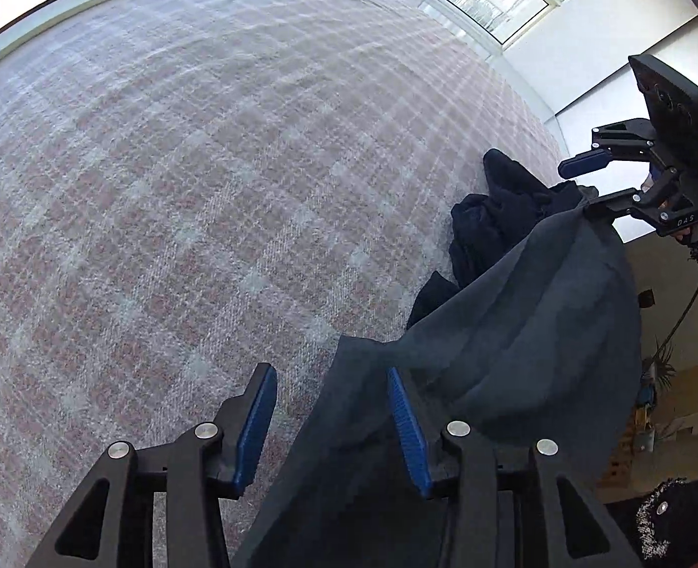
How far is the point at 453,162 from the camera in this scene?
24.0 cm

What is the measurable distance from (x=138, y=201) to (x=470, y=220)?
0.194 meters

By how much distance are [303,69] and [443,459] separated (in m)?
0.247

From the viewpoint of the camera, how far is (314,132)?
0.173m

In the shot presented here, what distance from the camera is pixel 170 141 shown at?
0.125 metres

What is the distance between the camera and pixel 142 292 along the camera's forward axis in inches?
4.03

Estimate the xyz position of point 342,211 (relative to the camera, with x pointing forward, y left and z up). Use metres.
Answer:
(0.162, 0.003, 0.039)

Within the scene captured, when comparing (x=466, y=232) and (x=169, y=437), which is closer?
(x=169, y=437)

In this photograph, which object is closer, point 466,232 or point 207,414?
point 207,414

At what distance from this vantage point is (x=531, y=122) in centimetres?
49.8

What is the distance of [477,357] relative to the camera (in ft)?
0.412

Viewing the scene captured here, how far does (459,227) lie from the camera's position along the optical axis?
195 mm

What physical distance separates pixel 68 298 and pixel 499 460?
15.8cm

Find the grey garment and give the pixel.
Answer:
(538, 311)

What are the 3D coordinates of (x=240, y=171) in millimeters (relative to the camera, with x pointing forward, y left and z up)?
(140, 53, 56)

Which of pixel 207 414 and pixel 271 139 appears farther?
pixel 271 139

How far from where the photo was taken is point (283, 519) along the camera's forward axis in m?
0.093

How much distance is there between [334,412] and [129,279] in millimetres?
99
